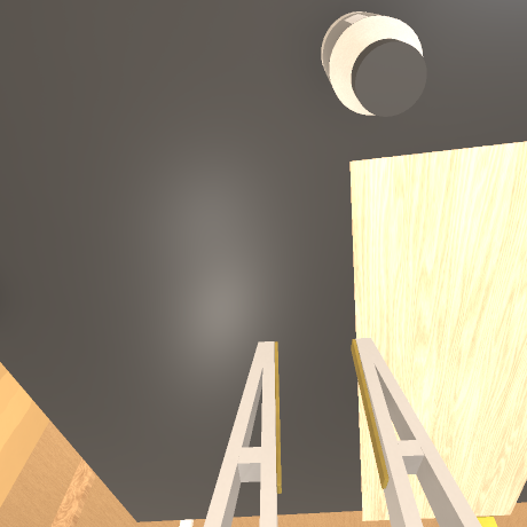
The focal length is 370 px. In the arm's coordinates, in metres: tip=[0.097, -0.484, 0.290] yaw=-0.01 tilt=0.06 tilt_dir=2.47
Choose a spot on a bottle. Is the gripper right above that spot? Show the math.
Bottle: at (374, 63)
Spot straight below the gripper: (299, 129)
Error right in the picture ≈ 0.027 m
Error up in the picture ≈ 0.057 m
Picture right, in the arm's axes = (cos(yaw), sin(yaw)) = (cos(-0.01), sin(-0.01)) = (1.000, -0.010)
Picture up, in the arm's axes = (-sin(yaw), cos(yaw)) = (0.010, 1.000)
Move = error right * picture right + error up * picture up = 0.027 * (1.000, -0.010) + 0.057 * (0.010, 1.000) = (0.028, 0.057) m
Target = tip + move = (0.097, -0.484) + (0.028, 0.057) = (0.125, -0.427) m
Distance to move = sqrt(0.028^2 + 0.057^2) = 0.064 m
Lined up (within 0.02 m)? 0.064 >= 0.02, so no
